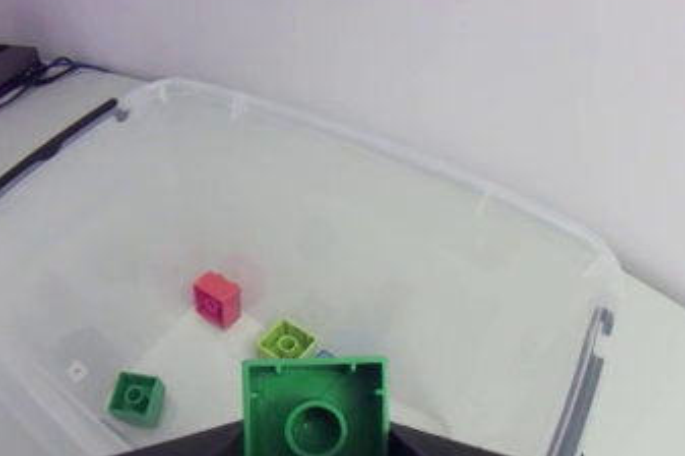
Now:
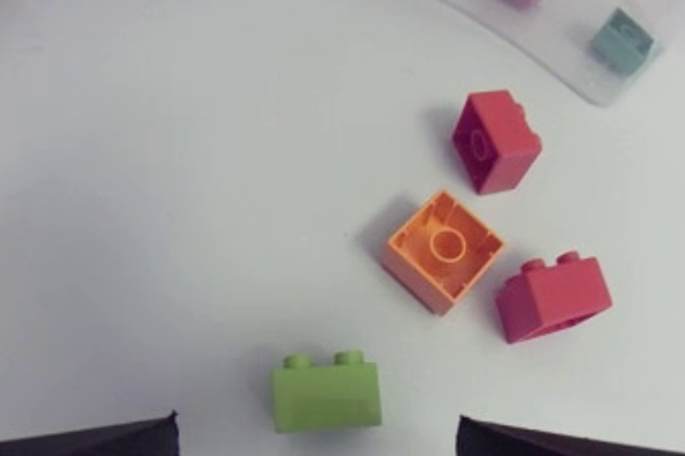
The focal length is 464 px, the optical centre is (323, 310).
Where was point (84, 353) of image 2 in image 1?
out of view
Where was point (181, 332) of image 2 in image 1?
out of view
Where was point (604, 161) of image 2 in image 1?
out of view
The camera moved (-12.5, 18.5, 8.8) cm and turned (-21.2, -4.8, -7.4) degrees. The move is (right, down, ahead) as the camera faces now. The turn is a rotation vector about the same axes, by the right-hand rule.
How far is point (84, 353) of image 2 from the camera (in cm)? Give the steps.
In image 1: out of view, so can't triangulate
Depth by eye ≈ 17.0 cm
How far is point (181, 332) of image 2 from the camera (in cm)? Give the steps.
In image 1: out of view, so can't triangulate
Depth by eye ≈ 17.2 cm
